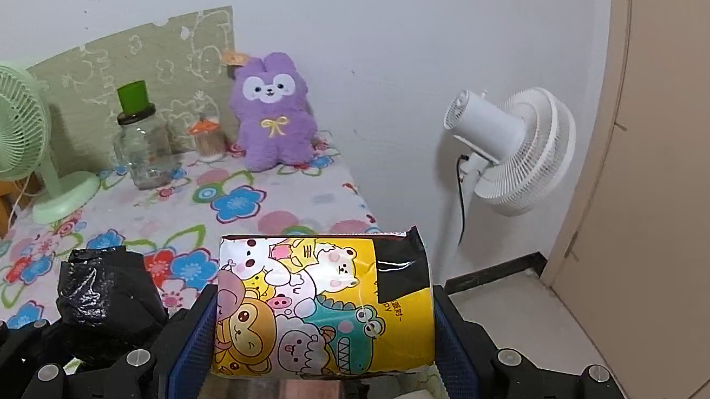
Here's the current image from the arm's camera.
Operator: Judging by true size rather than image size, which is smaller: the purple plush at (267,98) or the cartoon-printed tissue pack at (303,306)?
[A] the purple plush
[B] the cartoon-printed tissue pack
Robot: B
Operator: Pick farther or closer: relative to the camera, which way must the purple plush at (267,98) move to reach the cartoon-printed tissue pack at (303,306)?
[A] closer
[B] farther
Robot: A
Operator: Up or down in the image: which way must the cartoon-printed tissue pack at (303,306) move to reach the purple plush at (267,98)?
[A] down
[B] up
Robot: B
